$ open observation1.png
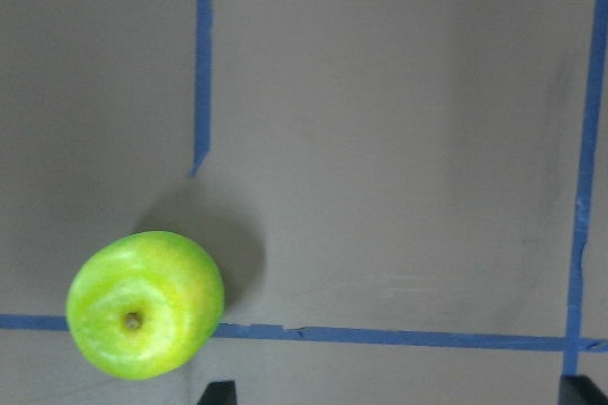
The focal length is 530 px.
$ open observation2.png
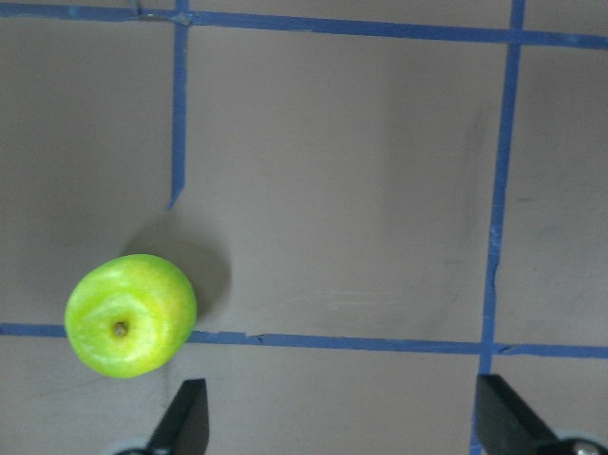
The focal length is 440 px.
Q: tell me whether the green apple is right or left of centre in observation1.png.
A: left
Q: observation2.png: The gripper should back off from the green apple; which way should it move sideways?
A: right
